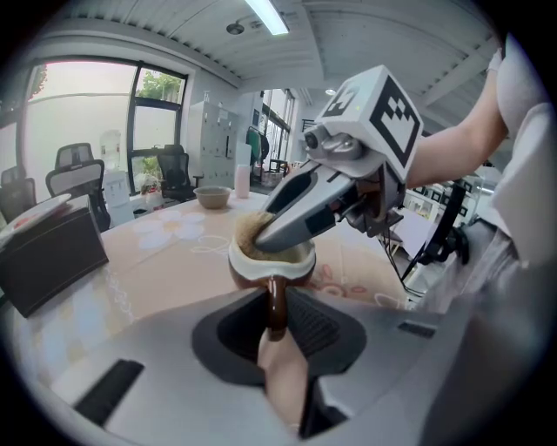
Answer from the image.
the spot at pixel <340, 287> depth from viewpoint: 0.17 meters
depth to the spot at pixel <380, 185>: 0.08 meters
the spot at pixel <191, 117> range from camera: 1.59 meters
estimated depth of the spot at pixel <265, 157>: 3.43 meters
